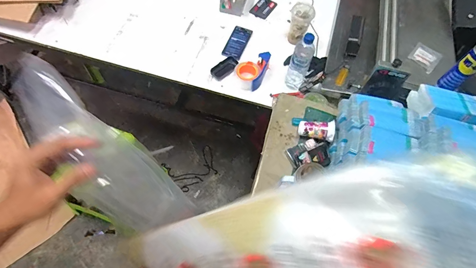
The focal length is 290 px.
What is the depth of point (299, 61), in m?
0.929
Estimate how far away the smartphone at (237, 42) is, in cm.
112.5
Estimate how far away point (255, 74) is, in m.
1.008
